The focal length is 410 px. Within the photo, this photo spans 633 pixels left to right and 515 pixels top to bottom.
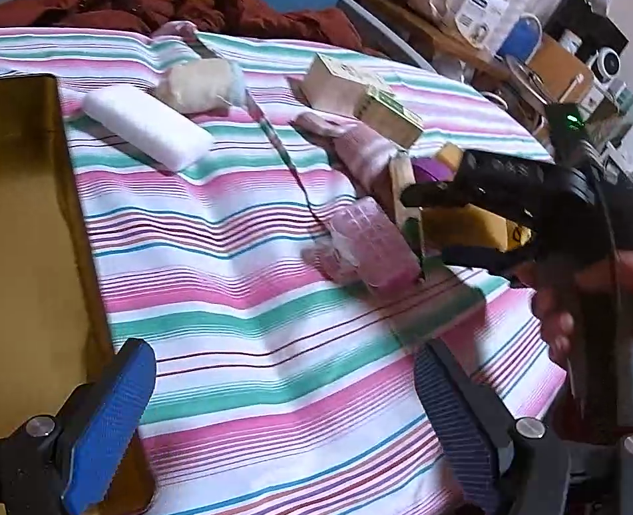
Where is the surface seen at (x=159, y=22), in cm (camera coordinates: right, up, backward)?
(-26.8, 40.7, -59.0)

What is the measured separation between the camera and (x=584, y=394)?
175 mm

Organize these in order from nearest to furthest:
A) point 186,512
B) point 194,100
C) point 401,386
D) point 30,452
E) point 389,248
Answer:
1. point 30,452
2. point 186,512
3. point 401,386
4. point 389,248
5. point 194,100

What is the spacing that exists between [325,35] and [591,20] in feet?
7.66

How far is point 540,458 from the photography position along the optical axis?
6.6 centimetres

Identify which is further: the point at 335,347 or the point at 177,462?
the point at 335,347

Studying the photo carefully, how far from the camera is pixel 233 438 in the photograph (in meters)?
0.18

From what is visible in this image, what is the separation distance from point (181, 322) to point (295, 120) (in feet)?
0.85

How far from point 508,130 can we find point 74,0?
33.92 inches

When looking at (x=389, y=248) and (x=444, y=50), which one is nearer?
(x=389, y=248)

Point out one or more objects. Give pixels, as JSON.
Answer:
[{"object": "gold tin", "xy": [68, 194]}]

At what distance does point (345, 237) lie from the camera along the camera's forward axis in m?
0.28

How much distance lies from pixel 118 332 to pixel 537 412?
0.32 m

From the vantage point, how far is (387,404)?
0.23 metres

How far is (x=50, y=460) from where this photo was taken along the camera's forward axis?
0.206 ft

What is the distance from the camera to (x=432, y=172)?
15.92 inches

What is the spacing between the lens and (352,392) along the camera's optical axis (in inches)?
9.01

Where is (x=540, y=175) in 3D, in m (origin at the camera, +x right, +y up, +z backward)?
(0.128, 0.044, -0.204)
